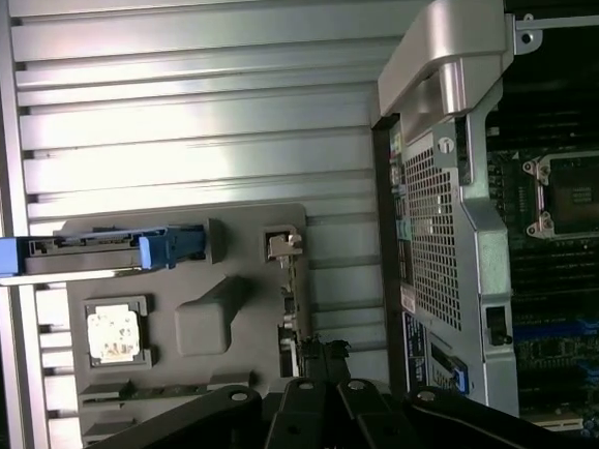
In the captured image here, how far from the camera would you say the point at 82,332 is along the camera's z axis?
35.9 centimetres

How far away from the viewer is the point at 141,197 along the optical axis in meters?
0.372

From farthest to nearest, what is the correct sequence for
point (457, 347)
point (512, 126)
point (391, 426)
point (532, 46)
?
point (512, 126), point (457, 347), point (532, 46), point (391, 426)

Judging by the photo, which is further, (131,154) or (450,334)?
(131,154)

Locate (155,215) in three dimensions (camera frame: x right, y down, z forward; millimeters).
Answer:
(-129, -8, 366)

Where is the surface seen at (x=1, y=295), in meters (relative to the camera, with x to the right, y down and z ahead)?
(-0.273, 0.065, 0.367)

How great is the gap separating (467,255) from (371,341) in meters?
0.183

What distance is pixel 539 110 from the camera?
0.352m

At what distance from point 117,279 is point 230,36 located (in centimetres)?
24.1

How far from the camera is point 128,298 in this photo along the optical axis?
35.1 cm

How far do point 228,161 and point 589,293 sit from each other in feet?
1.124

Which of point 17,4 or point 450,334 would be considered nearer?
point 450,334

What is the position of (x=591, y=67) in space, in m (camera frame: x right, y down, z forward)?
(0.220, -0.118, 0.306)

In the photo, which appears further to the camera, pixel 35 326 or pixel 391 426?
pixel 35 326

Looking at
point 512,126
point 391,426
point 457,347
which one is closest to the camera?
point 391,426

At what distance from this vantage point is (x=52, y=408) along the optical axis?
370 mm

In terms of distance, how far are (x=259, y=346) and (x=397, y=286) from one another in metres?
0.135

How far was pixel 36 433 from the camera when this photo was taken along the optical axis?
370mm

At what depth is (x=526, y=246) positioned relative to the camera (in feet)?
1.162

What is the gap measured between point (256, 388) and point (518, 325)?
241mm

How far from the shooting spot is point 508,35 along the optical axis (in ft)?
0.675

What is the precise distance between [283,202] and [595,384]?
32.3cm

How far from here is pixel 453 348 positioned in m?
0.245
